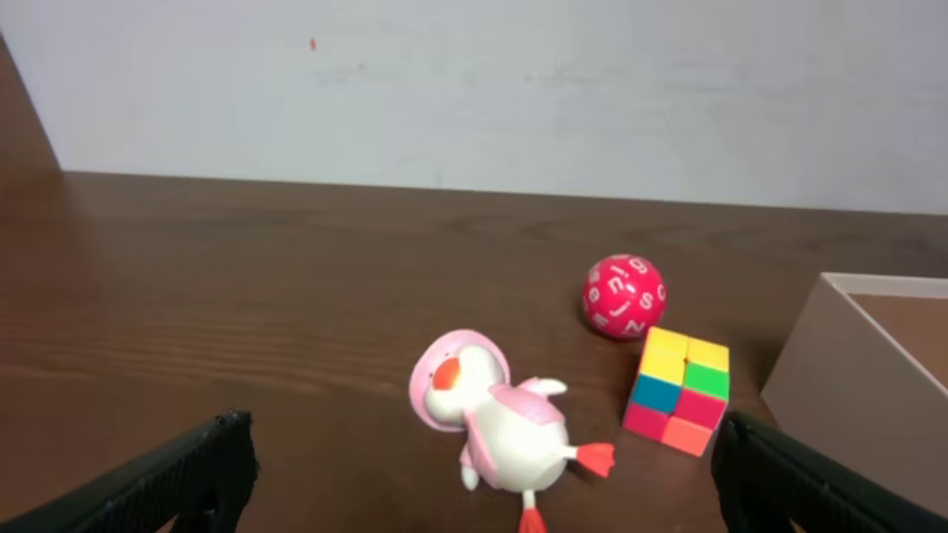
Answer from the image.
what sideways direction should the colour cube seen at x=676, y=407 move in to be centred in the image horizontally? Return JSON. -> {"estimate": "left"}
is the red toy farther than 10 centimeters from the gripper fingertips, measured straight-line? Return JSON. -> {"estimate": true}
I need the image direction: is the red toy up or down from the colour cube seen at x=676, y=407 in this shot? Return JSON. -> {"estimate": "up"}
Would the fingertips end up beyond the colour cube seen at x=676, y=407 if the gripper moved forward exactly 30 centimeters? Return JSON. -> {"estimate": true}
